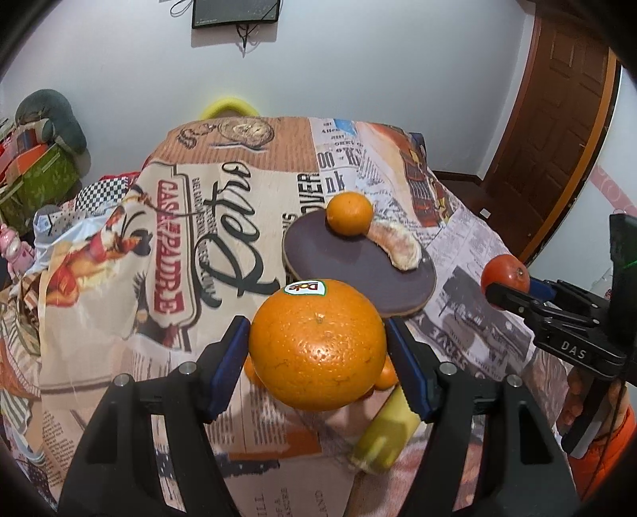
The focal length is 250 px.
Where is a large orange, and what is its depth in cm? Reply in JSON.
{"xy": [317, 334], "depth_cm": 9.1}
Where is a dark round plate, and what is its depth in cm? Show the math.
Position in the image: (315, 252)
Edge pixels: (284, 235), (431, 294)
Apparent size = √((431 - 284)² + (294 - 235)²) = 158 px
True size ≈ 18.7 cm
Distance from the camera = focal length · true size / apparent size = 250 · 18.7 / 158 = 29.6 cm
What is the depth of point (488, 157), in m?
1.693
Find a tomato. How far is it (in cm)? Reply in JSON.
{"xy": [505, 270], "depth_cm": 16.0}
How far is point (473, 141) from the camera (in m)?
1.584
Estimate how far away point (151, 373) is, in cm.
15.7
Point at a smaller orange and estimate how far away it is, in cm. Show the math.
Position in the image: (350, 210)
Edge pixels: (326, 214), (373, 214)
Apparent size = 373 - 326 = 47 px
True size ≈ 6.3 cm
Distance from the camera = focal length · true size / apparent size = 250 · 6.3 / 47 = 33.5 cm
